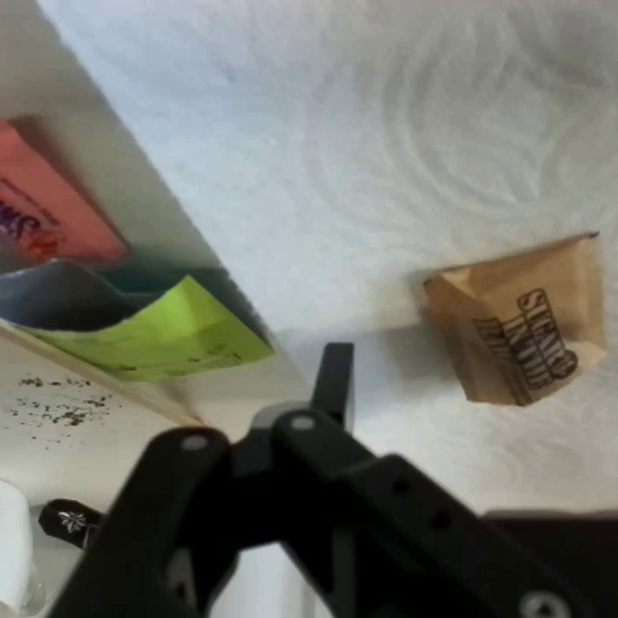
(1) Guess how far the brown sugar packet is from the lens. Report lengths in cm. Digits only.
Solution: 16.3
(2) What's the depth of the paper towel in this frame? Report lengths in cm. Digits only.
Solution: 13.7
(3) What's the actual width across the brown sugar packet? Report lengths in cm. Digits only.
Solution: 4.4
(4) Roughly how far is the brown sugar packet near x=524, y=321 from the paper towel near x=499, y=129 in the actual scene? Report lengths in cm. Digits only.
Solution: 5.1
